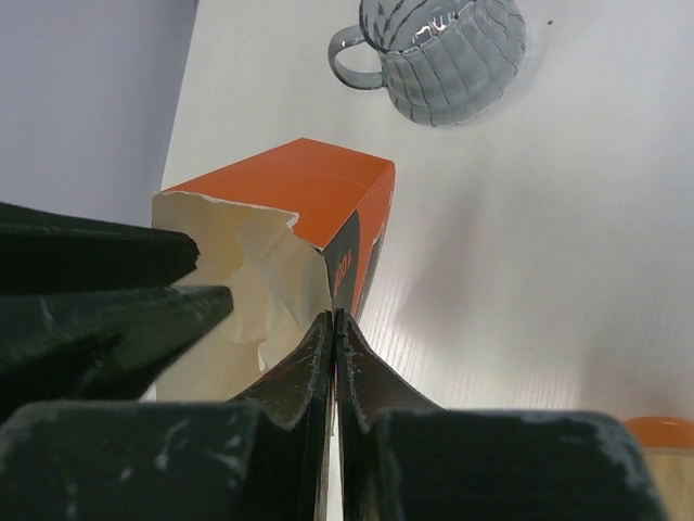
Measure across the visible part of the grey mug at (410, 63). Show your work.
Actual size ≈ 13.9 cm
Endpoints: (330, 63), (521, 63)
Size in the image = 521 − 330 = 191 px
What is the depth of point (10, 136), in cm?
45.2
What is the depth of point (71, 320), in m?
0.08
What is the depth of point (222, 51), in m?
0.50
